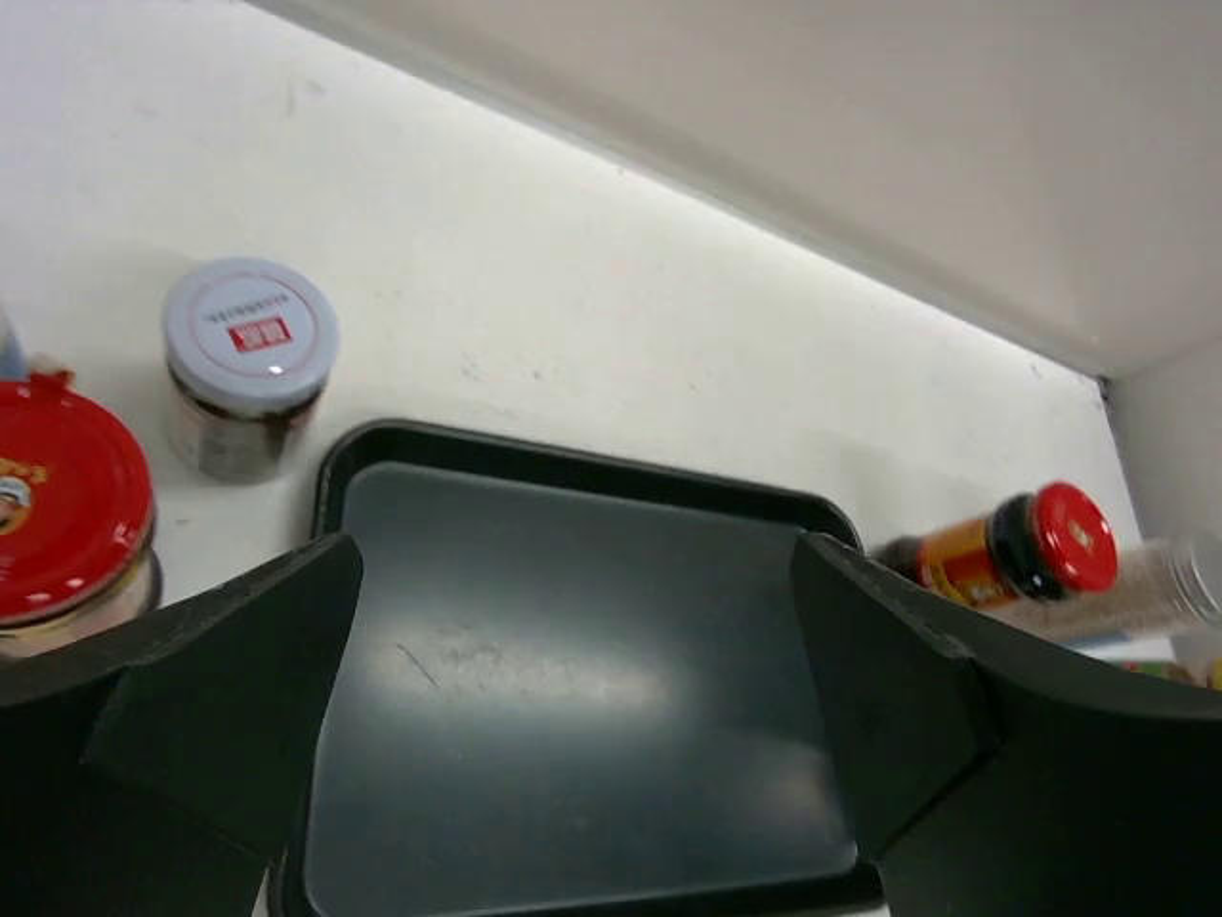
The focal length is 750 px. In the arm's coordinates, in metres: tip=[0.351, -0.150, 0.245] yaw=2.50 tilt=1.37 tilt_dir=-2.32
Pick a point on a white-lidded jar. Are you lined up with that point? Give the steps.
White-lidded jar: pixel (252, 329)
Where the gripper would land if lowered vertically: (341, 707)
Error right in the picture: about -0.070 m
Error up in the picture: about 0.119 m
Picture right, in the arm's axes = (cos(yaw), sin(yaw)) = (cos(2.50), sin(2.50)) = (-0.801, 0.598)
Picture up, in the arm's axes = (-sin(yaw), cos(yaw)) = (-0.598, -0.801)
Move = error right * picture right + error up * picture up = -0.070 * (-0.801, 0.598) + 0.119 * (-0.598, -0.801) = (-0.015, -0.137) m
New position = tip + move = (0.351, -0.150) + (-0.015, -0.137) = (0.336, -0.287) m
Distance to move = sqrt((-0.015)^2 + (-0.137)^2) = 0.138 m
Lined up (within 0.02 m)? 0.138 >= 0.02, so no
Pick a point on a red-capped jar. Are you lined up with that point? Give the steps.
Red-capped jar: pixel (79, 511)
Where the gripper would land if lowered vertically: (341, 707)
Error right in the picture: about -0.099 m
Error up in the picture: about 0.025 m
Picture right, in the arm's axes = (cos(yaw), sin(yaw)) = (cos(2.50), sin(2.50)) = (-0.801, 0.598)
Picture up, in the arm's axes = (-sin(yaw), cos(yaw)) = (-0.598, -0.801)
Move = error right * picture right + error up * picture up = -0.099 * (-0.801, 0.598) + 0.025 * (-0.598, -0.801) = (0.064, -0.079) m
New position = tip + move = (0.351, -0.150) + (0.064, -0.079) = (0.415, -0.229) m
Distance to move = sqrt(0.064^2 + (-0.079)^2) = 0.102 m
Lined up (within 0.02 m)? 0.102 >= 0.02, so no
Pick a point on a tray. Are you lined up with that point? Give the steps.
Tray: pixel (575, 726)
Where the gripper would land if lowered vertically: (341, 707)
Error right in the picture: about 0.117 m
Error up in the picture: about -0.001 m
Picture right, in the arm's axes = (cos(yaw), sin(yaw)) = (cos(2.50), sin(2.50)) = (-0.801, 0.598)
Picture up, in the arm's axes = (-sin(yaw), cos(yaw)) = (-0.598, -0.801)
Move = error right * picture right + error up * picture up = 0.117 * (-0.801, 0.598) + (-0.001) * (-0.598, -0.801) = (-0.093, 0.071) m
New position = tip + move = (0.351, -0.150) + (-0.093, 0.071) = (0.258, -0.079) m
Distance to move = sqrt((-0.093)^2 + 0.071^2) = 0.117 m
Lined up (within 0.02 m)? 0.117 >= 0.02, so no
